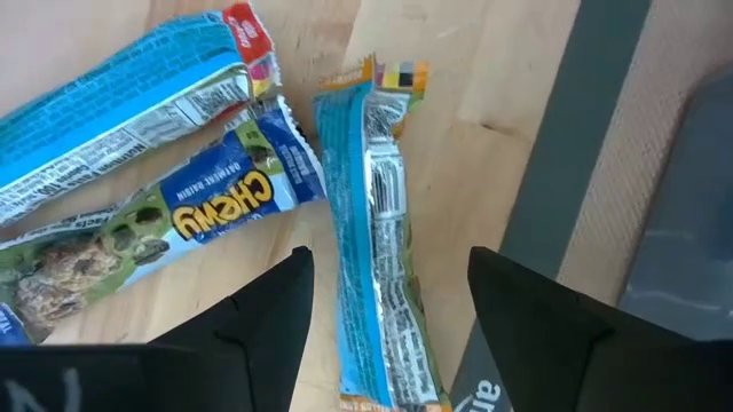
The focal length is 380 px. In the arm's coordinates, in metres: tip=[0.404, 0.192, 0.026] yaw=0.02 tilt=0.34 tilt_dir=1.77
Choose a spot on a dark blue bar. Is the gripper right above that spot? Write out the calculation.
Dark blue bar: at (149, 235)
Spot straight below the gripper: (399, 260)
Gap right in the picture: about -0.081 m
Gap up in the picture: about 0.008 m
Picture right, in the arm's axes = (cos(yaw), sin(yaw)) = (cos(0.02), sin(0.02)) = (1.000, 0.020)
Picture up, in the arm's axes = (-sin(yaw), cos(yaw)) = (-0.020, 1.000)
Move = gap right * picture right + gap up * picture up = -0.081 * (1.000, 0.020) + 0.008 * (-0.020, 1.000) = (-0.081, 0.006) m
Goal = tip + move = (0.404, 0.192) + (-0.081, 0.006) = (0.323, 0.198) m
Distance to move = sqrt((-0.081)^2 + 0.006^2) = 0.081 m
Lined up (within 0.02 m)? 0.081 >= 0.02, so no
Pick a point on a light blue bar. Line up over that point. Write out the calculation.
Light blue bar: at (372, 240)
Spot straight below the gripper: (399, 260)
Gap right in the picture: about -0.009 m
Gap up in the picture: about 0.006 m
Picture right, in the arm's axes = (cos(yaw), sin(yaw)) = (cos(0.02), sin(0.02)) = (1.000, 0.020)
Picture up, in the arm's axes = (-sin(yaw), cos(yaw)) = (-0.020, 1.000)
Move = gap right * picture right + gap up * picture up = -0.009 * (1.000, 0.020) + 0.006 * (-0.020, 1.000) = (-0.009, 0.006) m
Goal = tip + move = (0.404, 0.192) + (-0.009, 0.006) = (0.395, 0.198) m
Distance to move = sqrt((-0.009)^2 + 0.006^2) = 0.011 m
Lined up already (within 0.02 m)? 0.011 < 0.02, so yes
